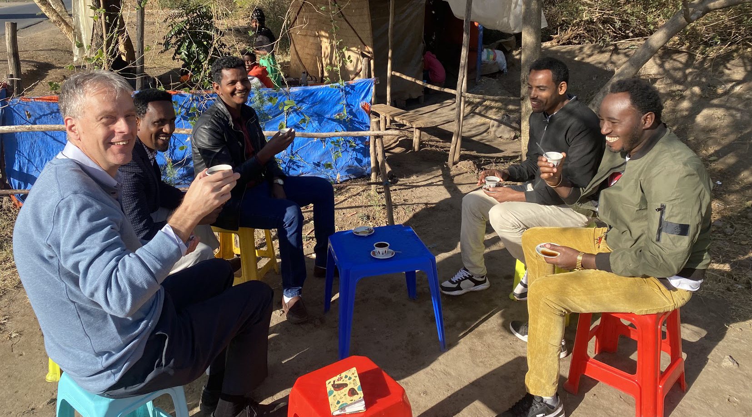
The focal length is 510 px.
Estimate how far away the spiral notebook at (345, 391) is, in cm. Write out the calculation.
Edges: (352, 367), (361, 412)
True size ≈ 16.7 cm
Size in pixels = √((361 − 352)² + (412 − 367)²) = 46 px
Depth = focal length × true size ÷ size in pixels = 510 × 16.7 ÷ 46 = 185.2 cm
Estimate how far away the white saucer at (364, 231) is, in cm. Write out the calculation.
Edges: (352, 230), (374, 231)
True size ≈ 14.3 cm
Size in pixels = √((374 − 352)² + (231 − 230)²) = 22 px
Depth = focal length × true size ÷ size in pixels = 510 × 14.3 ÷ 22 = 331.5 cm
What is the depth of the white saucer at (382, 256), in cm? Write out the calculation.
Edges: (370, 254), (395, 254)
True size ≈ 14.4 cm
Size in pixels = 395 − 370 = 25 px
Depth = focal length × true size ÷ size in pixels = 510 × 14.4 ÷ 25 = 293.8 cm
